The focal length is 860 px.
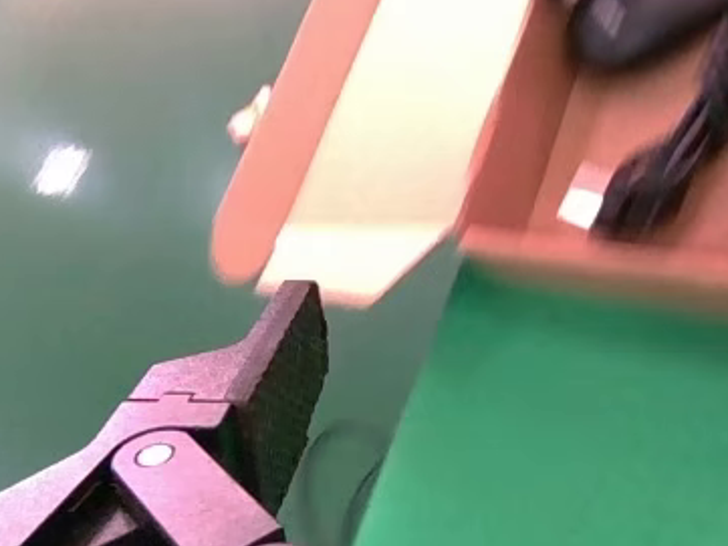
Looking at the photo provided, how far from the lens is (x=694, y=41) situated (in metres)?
0.412

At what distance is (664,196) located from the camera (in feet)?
1.250

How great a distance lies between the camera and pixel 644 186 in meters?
0.379

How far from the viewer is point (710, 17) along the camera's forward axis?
1.322ft

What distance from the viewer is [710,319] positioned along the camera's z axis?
363mm

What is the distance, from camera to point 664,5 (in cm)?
40.4
